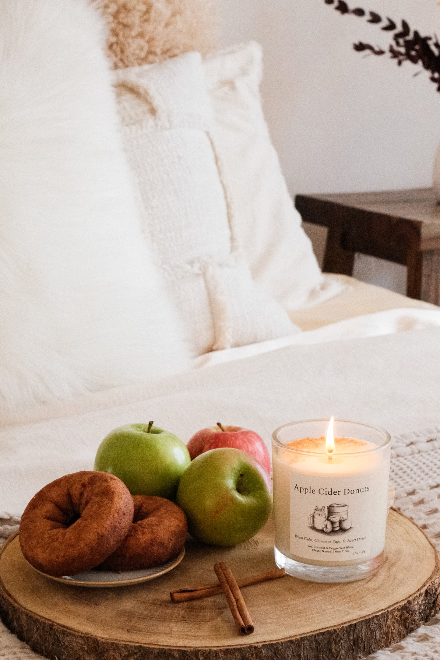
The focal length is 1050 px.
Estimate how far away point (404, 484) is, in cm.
91.8
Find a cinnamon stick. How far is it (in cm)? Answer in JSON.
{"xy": [218, 589], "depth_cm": 71.1}
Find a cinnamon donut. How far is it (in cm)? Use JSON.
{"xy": [76, 522], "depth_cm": 70.6}
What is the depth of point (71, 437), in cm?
101.9
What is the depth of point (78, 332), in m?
1.166
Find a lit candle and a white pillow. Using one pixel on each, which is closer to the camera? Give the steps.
Lit candle: at (330, 499), depth ≈ 72.5 cm
White pillow: at (191, 206), depth ≈ 140.8 cm
Compare the depths: 72.5 < 140.8
Closer: lit candle
